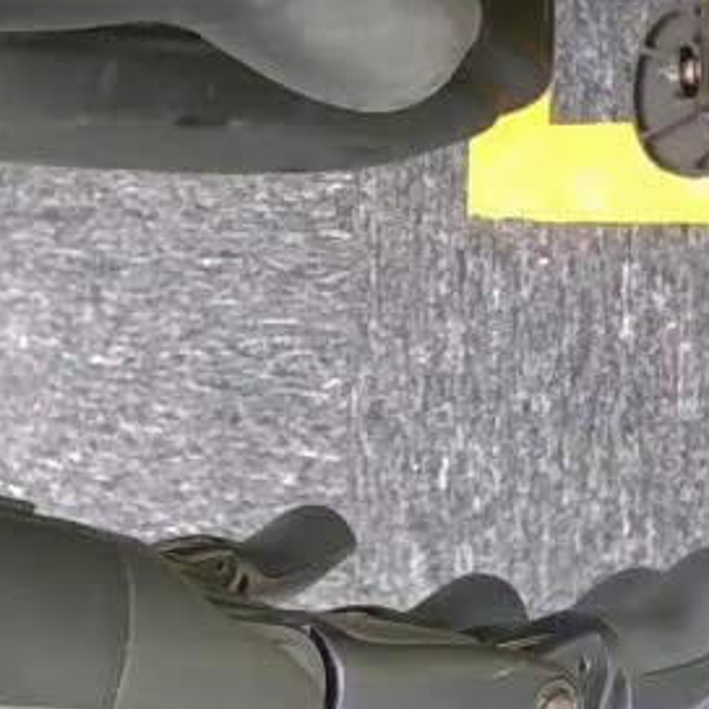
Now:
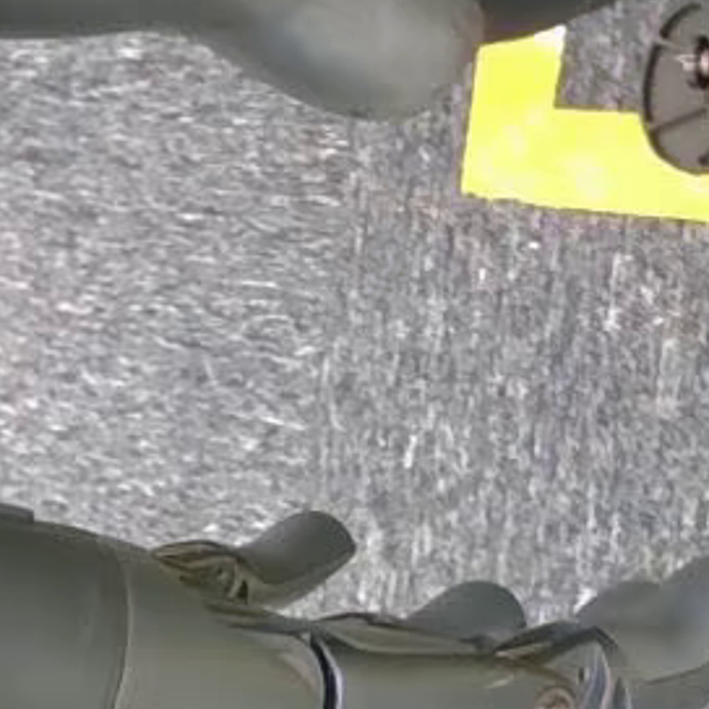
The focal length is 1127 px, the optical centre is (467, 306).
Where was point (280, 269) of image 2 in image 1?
[299, 305]
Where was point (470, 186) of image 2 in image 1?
[476, 208]
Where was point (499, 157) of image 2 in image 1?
[501, 177]
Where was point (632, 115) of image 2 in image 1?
[626, 126]
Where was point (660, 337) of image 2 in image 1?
[675, 341]
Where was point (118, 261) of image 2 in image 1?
[144, 311]
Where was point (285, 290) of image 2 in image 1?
[307, 325]
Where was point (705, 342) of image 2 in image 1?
out of view
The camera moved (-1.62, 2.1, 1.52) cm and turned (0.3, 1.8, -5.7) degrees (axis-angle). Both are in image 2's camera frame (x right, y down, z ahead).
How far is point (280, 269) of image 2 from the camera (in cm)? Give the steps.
Match in image 1: (299, 305)
Lens distortion: small
Corrected for the turn = (299, 305) rotated by (-0.3, -1.8, 5.7) degrees = (263, 292)
Shift in y = 292 - 269 = 23 px
Pixels from centre = 292 - 306 = -14 px
Depth = (focal length * move down - pixels from centre * move ahead) / shift = (1127 * 2.1 - (-14) * 1.52) / 23 = (2366.7 - (-21.28)) / 23 = 2387.98 / 23 = 103.8 cm
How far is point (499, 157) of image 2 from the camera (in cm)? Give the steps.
Match in image 1: (501, 177)
Lens distortion: small
Corrected for the turn = (501, 177) rotated by (-0.3, -1.8, 5.7) degrees = (478, 185)
Shift in y = 185 - 157 = 28 px
Pixels from centre = 185 - 306 = -121 px
Depth = (focal length * move down - pixels from centre * move ahead) / shift = (1127 * 2.1 - (-121) * 1.52) / 28 = (2366.7 - (-183.92)) / 28 = 2550.62 / 28 = 91.1 cm
